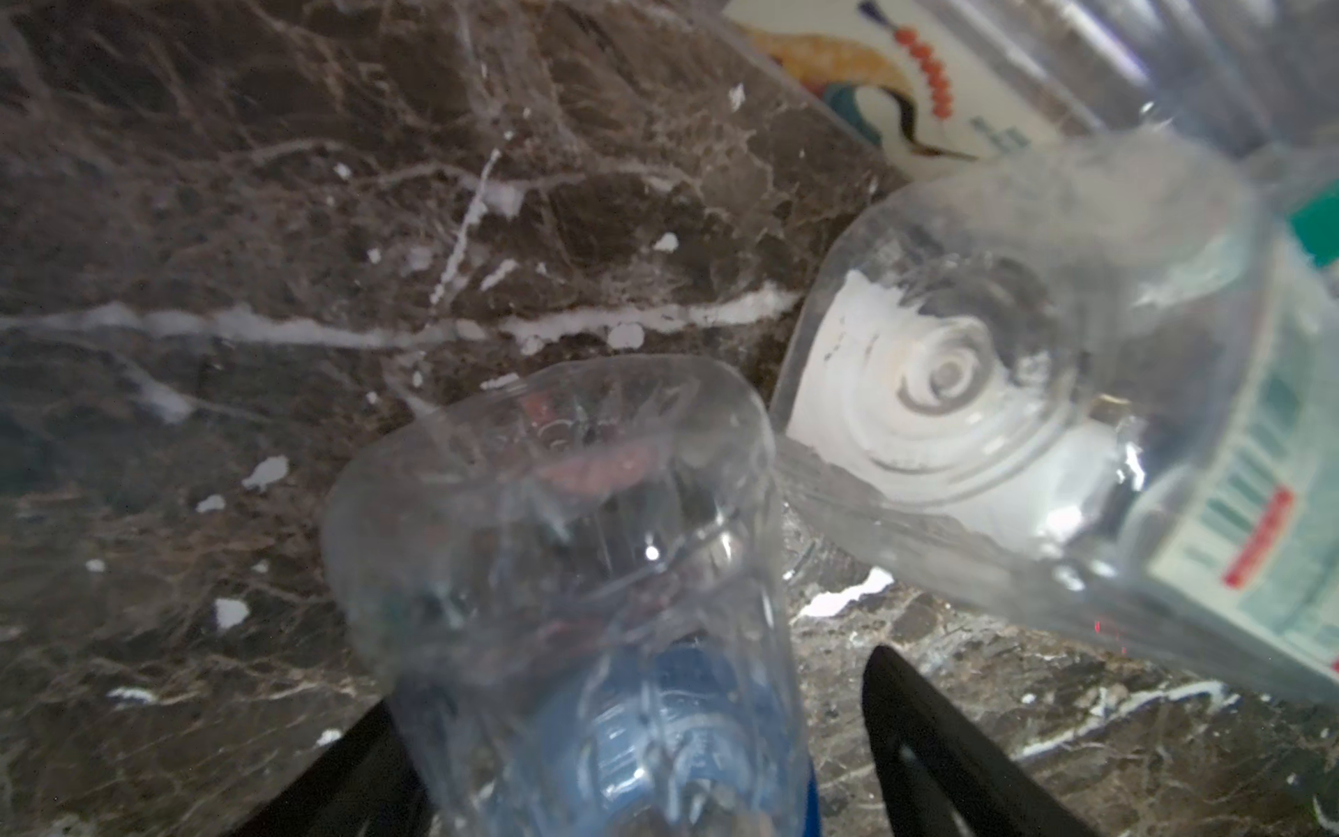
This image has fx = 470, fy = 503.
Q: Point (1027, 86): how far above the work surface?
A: ~4.6 centimetres
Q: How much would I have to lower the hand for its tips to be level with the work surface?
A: ~2.8 centimetres
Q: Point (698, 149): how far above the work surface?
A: ~0.0 centimetres
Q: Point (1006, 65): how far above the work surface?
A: ~4.6 centimetres
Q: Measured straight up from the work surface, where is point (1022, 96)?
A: ~4.5 centimetres
